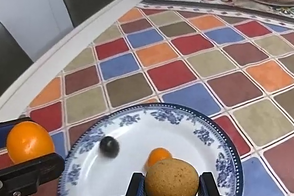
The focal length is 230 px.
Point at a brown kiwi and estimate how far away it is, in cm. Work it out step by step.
Pixel: (171, 184)
Edge pixels: (145, 184), (198, 184)
Span in the image = 198 - 145 = 53 px
Actual span ≈ 2.6 cm
Depth = focal length * actual span / span in the image = 230 * 2.6 / 53 = 11.3 cm
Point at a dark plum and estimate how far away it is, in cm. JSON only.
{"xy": [109, 146], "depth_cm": 27.6}
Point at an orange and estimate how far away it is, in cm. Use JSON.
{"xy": [29, 141], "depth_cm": 12.4}
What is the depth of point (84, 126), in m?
0.329
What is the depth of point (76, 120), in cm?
33.9
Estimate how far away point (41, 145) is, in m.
0.127
